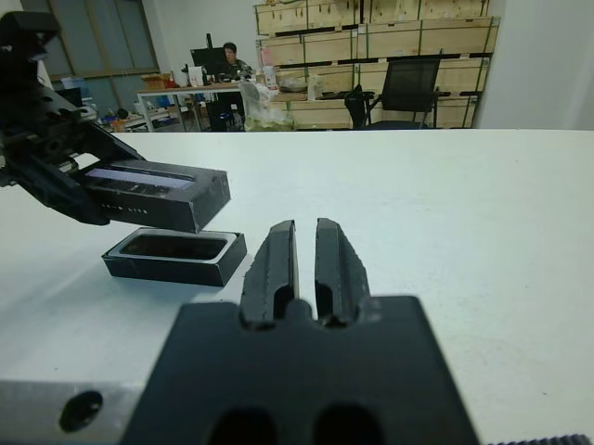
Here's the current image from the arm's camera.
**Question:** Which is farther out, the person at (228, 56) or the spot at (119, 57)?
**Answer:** The spot at (119, 57)

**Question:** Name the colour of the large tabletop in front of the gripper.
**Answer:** The tabletop is white.

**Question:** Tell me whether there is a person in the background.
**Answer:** Yes, a person is visible at a desk in the background.

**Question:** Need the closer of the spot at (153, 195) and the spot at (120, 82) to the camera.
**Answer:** The spot at (153, 195)

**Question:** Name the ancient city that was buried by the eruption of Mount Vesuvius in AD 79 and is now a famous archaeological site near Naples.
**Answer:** The city was Pompeii.

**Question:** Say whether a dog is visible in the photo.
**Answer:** No, there is no dog in the photo.

